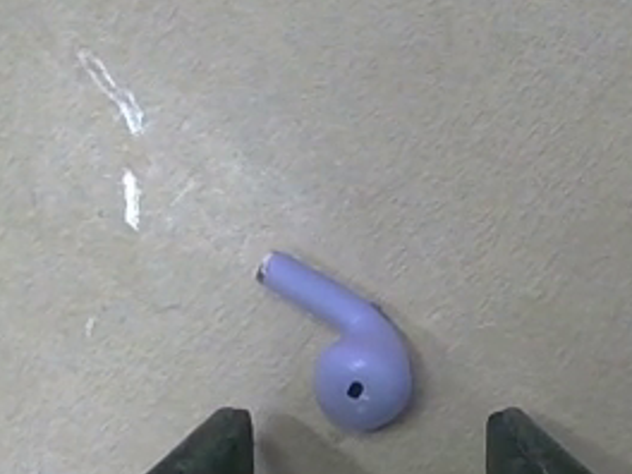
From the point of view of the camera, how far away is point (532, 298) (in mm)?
152

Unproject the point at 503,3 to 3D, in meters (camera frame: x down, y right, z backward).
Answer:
(-0.038, 0.031, -0.157)

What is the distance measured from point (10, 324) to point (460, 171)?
0.082 m

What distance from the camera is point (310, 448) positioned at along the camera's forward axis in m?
0.156

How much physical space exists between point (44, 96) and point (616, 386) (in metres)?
0.109

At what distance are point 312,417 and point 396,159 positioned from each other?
0.045 m

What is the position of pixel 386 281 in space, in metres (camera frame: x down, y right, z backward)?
(0.008, 0.012, -0.156)

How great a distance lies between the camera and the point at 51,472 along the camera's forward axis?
16.3 cm

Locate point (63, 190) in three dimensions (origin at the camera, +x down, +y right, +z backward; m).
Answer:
(-0.008, -0.043, -0.167)

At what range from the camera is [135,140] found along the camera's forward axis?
0.165 meters

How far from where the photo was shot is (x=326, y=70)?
0.161 meters

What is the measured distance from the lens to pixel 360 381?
14.9 centimetres

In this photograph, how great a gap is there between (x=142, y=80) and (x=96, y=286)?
0.036m

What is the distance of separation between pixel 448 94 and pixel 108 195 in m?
0.060

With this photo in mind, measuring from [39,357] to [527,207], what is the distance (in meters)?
0.087

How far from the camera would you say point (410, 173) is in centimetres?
15.7

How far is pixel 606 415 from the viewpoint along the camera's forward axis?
0.149 meters

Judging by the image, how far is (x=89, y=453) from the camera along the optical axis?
16.2 cm
